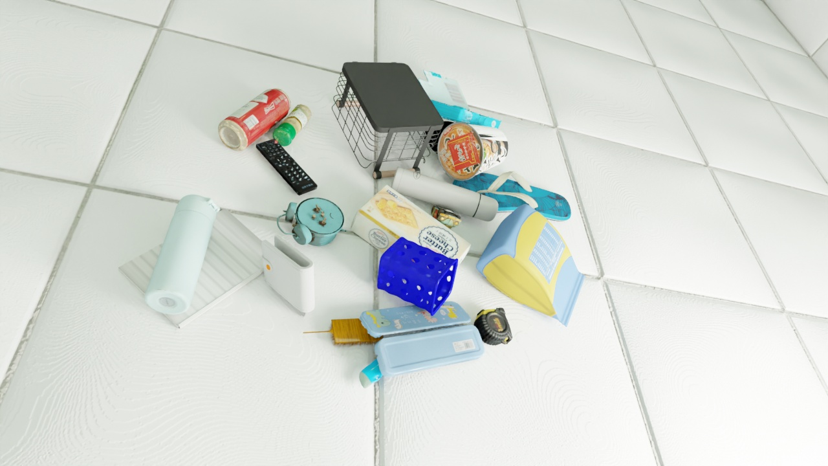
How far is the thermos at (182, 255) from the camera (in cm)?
93.5
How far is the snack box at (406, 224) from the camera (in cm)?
112.7
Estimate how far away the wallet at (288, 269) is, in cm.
96.0
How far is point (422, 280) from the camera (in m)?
0.994
